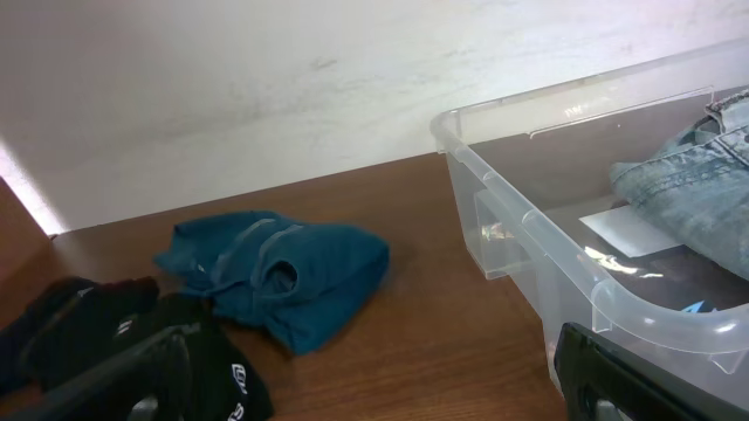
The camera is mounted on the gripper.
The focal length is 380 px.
The lateral shift required before the jaws line up with the jeans @ (691,193) is 26.0 centimetres right.
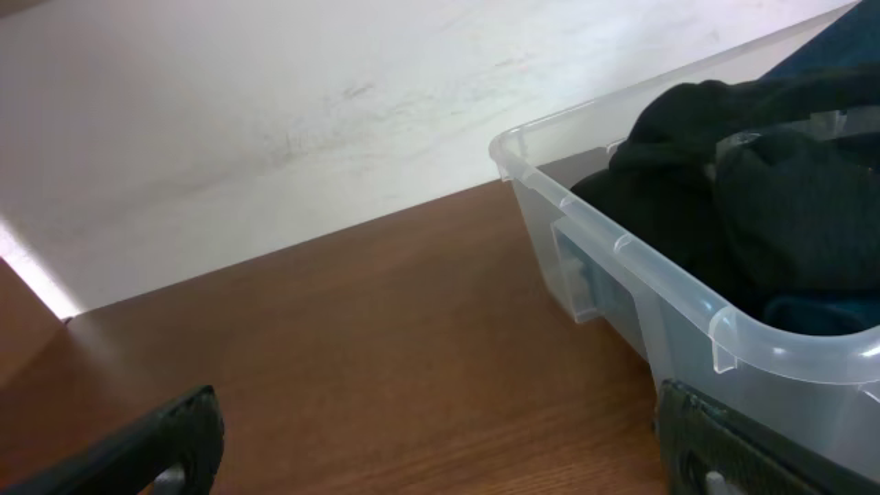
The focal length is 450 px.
The lateral shift required before the jaws line up with the black garment @ (770,193) is 13.5 centimetres right.
